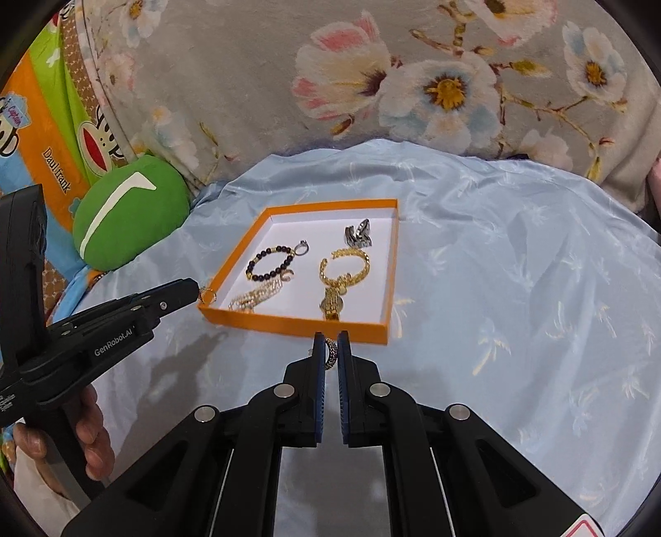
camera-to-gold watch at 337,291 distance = 10.6in
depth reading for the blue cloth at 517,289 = 8.7in
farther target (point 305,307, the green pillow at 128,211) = the green pillow at 128,211
